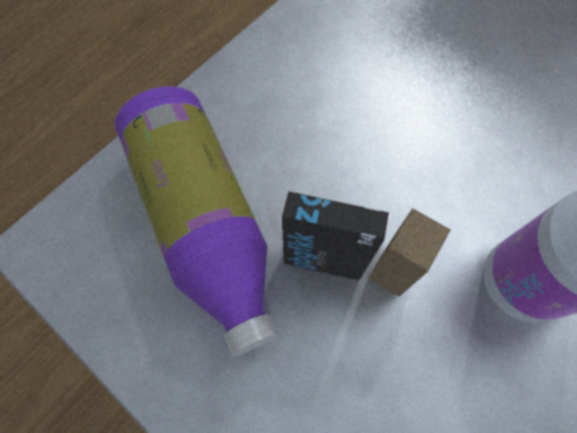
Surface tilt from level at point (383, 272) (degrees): 90 deg
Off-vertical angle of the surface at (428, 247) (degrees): 90 deg
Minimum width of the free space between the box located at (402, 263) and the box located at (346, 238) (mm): 6 mm
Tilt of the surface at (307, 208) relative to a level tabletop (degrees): 0 deg
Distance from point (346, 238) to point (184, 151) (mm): 119 mm
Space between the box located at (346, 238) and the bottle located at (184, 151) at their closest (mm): 10 mm
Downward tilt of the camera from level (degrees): 68 deg
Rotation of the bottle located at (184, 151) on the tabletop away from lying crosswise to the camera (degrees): 65 deg
